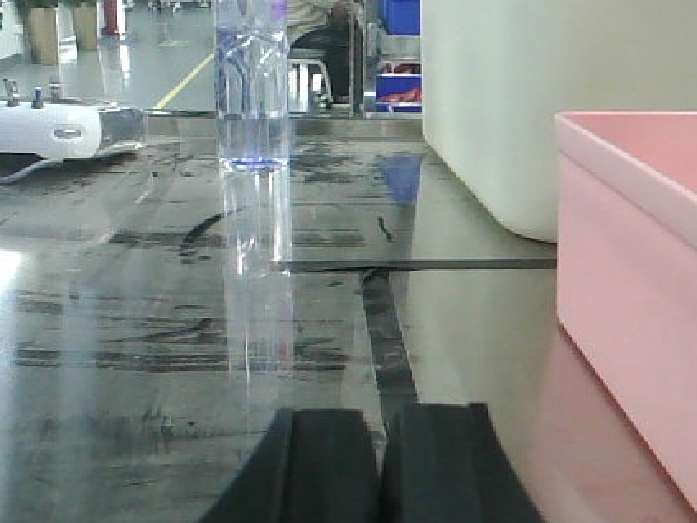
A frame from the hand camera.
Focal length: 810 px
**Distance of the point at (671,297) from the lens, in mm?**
262

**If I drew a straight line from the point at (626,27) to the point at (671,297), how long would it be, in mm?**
230

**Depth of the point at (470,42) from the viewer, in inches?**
21.4

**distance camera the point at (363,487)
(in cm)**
9.3

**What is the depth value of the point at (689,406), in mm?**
254

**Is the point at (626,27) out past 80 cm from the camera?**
No.

